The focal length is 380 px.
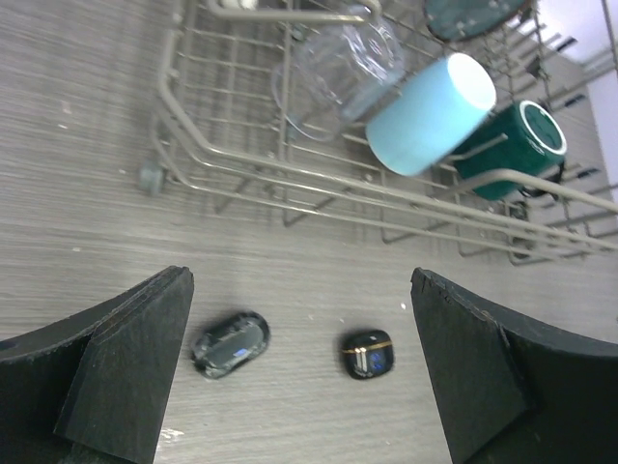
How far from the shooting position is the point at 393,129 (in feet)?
1.170

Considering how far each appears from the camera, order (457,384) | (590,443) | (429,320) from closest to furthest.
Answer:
(590,443), (457,384), (429,320)

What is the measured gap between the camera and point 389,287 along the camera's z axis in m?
0.405

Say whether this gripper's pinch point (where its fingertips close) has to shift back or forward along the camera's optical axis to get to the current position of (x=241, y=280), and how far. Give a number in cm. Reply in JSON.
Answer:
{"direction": "forward", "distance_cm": 18.5}

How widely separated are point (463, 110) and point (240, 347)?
0.873 ft

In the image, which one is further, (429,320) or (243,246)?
(243,246)

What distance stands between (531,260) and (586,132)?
352 mm

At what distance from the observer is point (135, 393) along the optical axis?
0.334 ft

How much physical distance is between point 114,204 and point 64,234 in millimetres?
42

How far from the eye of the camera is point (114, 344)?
90 millimetres

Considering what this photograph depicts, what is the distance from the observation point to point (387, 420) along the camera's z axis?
0.364 metres

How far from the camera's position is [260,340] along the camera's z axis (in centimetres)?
30.6

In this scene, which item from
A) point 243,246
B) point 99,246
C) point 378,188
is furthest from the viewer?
point 243,246

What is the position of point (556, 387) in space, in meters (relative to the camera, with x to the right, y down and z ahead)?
(0.042, 0.026, 0.064)

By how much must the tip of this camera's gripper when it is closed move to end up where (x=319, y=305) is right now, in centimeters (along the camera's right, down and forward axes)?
(1.2, 5.0, 21.3)

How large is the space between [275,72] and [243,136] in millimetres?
68

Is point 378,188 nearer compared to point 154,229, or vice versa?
point 378,188

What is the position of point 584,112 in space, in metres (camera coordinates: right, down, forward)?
(0.526, -0.232, 0.717)

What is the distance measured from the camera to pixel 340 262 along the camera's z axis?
385 millimetres

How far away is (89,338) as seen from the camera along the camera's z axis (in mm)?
81

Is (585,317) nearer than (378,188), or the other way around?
(378,188)

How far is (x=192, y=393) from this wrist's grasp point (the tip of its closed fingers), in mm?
200

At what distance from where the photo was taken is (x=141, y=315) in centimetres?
10.5

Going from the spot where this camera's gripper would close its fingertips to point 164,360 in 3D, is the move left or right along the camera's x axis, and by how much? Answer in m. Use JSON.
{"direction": "left", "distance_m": 0.044}

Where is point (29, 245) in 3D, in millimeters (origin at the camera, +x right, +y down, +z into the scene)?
(-202, 8, 269)

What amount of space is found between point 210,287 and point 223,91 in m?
0.186
